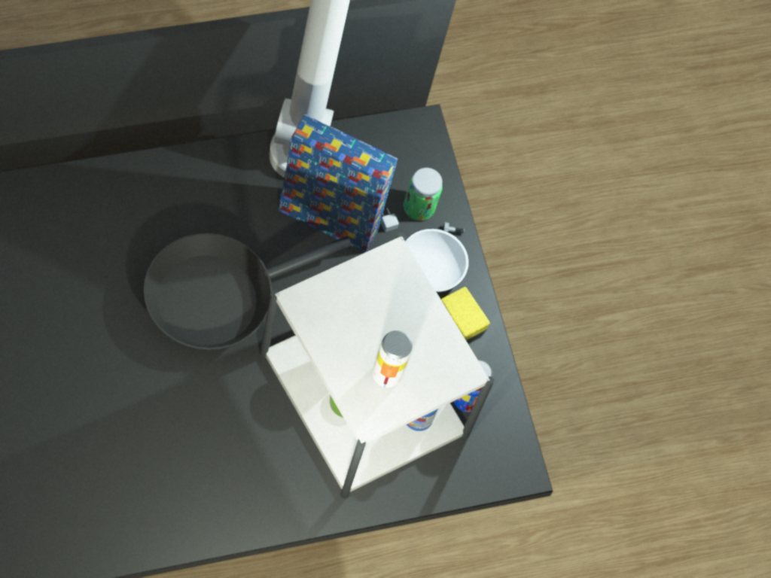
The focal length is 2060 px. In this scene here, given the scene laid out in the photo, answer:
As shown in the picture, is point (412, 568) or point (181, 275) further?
point (412, 568)

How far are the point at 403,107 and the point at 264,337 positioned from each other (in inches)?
28.73

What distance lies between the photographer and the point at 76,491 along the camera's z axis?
370.8cm

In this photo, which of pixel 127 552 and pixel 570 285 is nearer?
pixel 127 552

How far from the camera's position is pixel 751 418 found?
485.2cm

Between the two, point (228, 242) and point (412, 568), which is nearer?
point (228, 242)

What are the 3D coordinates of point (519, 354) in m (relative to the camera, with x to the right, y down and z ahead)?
(0.314, 0.155, 4.845)

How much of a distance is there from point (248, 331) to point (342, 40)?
0.60 m

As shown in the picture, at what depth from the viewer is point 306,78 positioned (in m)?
3.80

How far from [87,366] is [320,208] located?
52.9 centimetres

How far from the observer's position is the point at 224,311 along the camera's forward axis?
389.1cm

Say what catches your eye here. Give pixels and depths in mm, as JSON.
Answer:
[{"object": "can", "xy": [392, 358], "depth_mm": 3466}, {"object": "bowl", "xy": [439, 257], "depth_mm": 3997}]

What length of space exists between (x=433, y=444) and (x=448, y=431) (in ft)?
0.13

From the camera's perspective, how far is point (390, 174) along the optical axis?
374.9cm

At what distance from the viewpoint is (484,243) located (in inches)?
195.24

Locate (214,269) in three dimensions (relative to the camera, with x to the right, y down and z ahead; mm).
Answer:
(-326, -37, 3925)

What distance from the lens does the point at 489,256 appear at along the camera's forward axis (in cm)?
494.6

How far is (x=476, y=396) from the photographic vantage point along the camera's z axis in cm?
379.8
